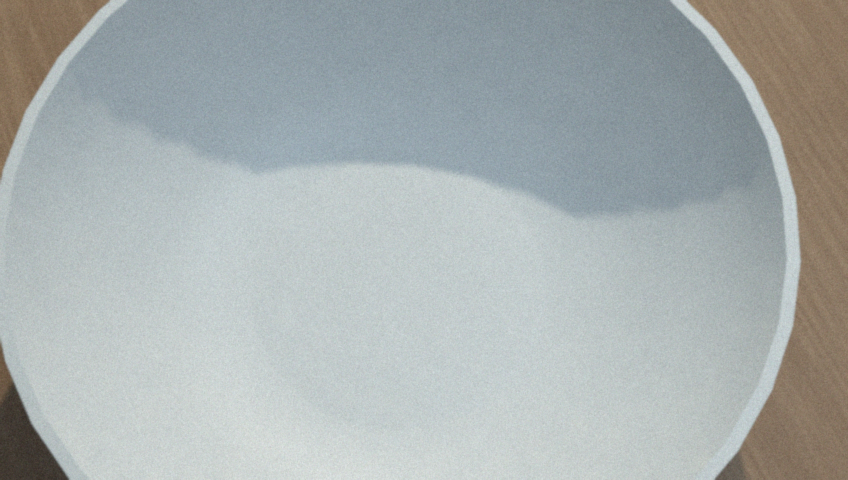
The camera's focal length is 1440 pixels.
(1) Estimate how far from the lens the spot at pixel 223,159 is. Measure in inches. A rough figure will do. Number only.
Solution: 15
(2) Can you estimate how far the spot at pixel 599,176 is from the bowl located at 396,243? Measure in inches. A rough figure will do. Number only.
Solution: 2
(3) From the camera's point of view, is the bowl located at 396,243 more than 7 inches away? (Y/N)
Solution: Y.
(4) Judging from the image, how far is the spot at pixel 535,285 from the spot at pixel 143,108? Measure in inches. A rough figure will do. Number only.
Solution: 4
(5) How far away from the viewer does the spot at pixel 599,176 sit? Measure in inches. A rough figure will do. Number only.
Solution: 15
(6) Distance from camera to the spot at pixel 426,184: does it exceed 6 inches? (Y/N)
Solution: Y.
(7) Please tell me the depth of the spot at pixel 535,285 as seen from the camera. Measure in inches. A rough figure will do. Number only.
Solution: 14
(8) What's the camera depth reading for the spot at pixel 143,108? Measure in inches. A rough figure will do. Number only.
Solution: 14
